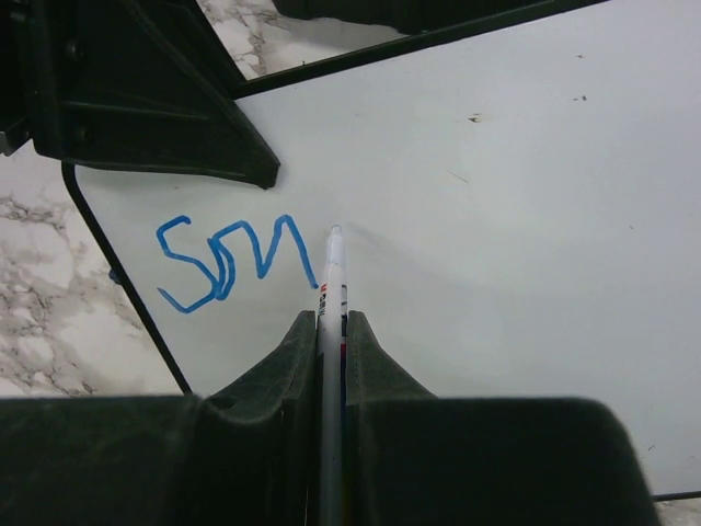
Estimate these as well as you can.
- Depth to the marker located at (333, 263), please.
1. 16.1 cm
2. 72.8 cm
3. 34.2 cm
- 1
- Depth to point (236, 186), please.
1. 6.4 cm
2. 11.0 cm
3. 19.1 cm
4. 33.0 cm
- 3
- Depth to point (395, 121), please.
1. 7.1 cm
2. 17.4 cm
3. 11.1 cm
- 2
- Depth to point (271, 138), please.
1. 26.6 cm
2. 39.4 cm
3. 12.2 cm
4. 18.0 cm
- 4
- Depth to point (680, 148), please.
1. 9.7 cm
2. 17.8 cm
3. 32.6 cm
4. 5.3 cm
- 2
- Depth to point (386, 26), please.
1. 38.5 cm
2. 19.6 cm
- 1
